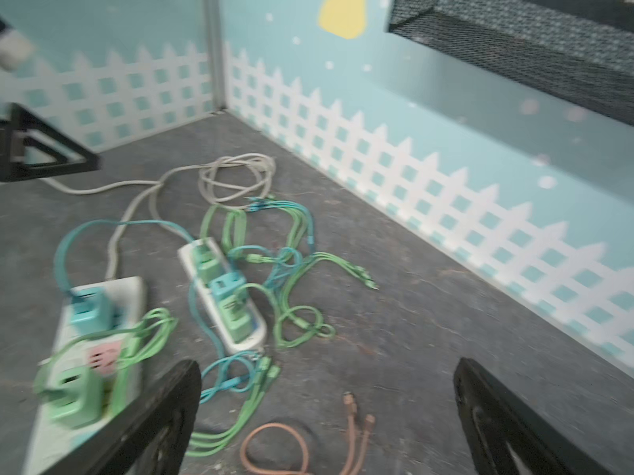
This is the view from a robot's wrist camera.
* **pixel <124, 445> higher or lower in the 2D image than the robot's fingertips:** lower
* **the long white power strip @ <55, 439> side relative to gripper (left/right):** left
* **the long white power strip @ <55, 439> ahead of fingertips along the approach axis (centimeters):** 8
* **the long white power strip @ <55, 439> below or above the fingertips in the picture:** below
